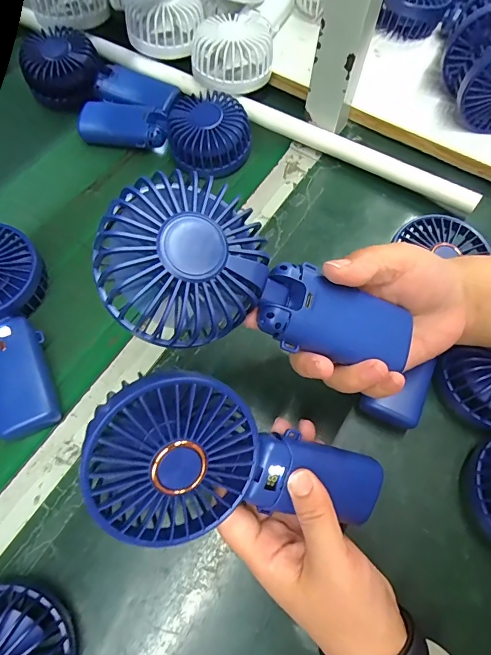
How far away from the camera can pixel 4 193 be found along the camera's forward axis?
42.2cm

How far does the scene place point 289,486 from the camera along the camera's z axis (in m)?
0.226

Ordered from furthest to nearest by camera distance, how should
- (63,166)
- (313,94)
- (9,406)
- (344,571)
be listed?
(63,166), (313,94), (9,406), (344,571)

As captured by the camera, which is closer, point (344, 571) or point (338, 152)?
point (344, 571)

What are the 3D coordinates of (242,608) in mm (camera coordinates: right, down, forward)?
(-2, 189, 268)

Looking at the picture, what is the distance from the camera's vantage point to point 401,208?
1.355 feet

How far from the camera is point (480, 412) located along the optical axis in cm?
30.5

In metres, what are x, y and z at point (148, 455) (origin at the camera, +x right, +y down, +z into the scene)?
(-0.046, 0.061, 0.190)

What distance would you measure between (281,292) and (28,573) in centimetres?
25.4

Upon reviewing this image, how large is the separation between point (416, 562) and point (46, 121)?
0.562 meters

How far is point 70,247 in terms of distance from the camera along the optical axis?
38.9cm

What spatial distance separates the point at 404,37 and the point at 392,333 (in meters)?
0.444

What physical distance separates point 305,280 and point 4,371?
24.2 cm

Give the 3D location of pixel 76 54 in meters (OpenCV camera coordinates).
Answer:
(-0.185, -0.299, 0.437)

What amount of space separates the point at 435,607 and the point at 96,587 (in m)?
0.231

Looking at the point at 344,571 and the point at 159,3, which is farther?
the point at 159,3

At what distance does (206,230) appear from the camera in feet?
0.629

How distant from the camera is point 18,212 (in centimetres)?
41.1

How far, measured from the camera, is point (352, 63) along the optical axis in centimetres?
35.4

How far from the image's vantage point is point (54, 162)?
44.2 centimetres

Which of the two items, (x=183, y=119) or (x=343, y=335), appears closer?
(x=343, y=335)

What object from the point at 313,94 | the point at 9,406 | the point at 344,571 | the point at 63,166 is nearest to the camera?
the point at 344,571

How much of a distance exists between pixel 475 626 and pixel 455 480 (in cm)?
9.3
